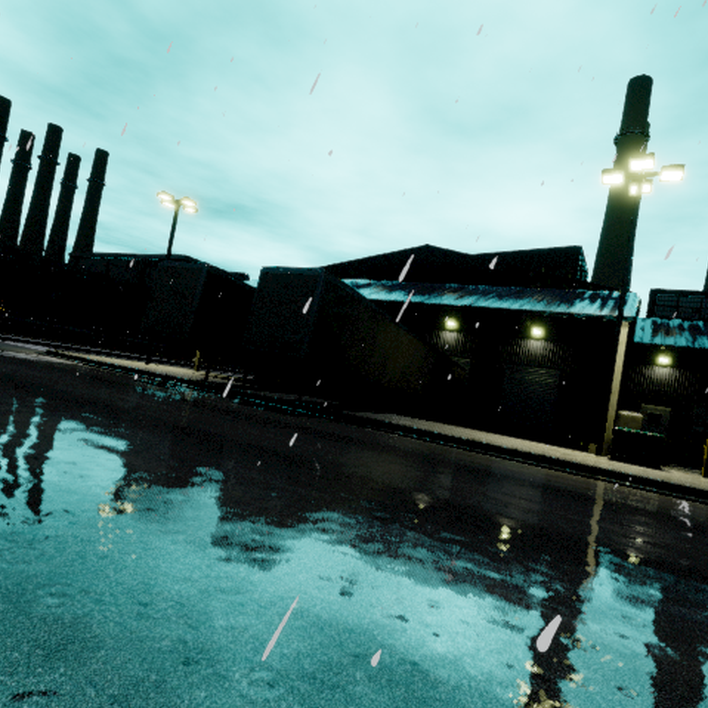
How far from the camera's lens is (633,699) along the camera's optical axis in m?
2.27

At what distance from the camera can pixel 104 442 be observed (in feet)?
20.5

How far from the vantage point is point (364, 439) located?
11.4 metres

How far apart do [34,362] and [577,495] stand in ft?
62.2

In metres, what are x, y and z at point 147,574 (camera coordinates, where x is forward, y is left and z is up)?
(2.81, 1.22, -1.31)

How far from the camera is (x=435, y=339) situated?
28942 millimetres

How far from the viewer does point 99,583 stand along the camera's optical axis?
262 cm

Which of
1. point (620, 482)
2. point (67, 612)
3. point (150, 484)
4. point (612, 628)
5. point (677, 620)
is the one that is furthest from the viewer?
point (620, 482)

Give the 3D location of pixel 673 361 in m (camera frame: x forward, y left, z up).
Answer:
(27.47, -19.01, -0.51)

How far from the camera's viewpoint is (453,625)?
2747mm

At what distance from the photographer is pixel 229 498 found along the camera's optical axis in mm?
4618

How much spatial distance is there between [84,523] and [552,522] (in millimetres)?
5155

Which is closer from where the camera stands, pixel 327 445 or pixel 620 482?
pixel 327 445

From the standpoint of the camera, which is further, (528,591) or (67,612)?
(528,591)

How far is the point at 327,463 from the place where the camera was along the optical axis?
740cm

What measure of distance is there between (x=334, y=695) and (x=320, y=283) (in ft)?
43.4

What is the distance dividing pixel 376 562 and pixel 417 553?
511mm

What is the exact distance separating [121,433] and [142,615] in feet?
17.2

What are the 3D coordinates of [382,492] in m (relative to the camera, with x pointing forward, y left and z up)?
(5.96, -0.37, -1.78)

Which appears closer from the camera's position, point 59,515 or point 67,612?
point 67,612

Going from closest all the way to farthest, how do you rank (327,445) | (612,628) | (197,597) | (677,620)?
(197,597)
(612,628)
(677,620)
(327,445)

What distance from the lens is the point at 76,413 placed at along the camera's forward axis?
27.0ft

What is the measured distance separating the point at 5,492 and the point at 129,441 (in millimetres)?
2821
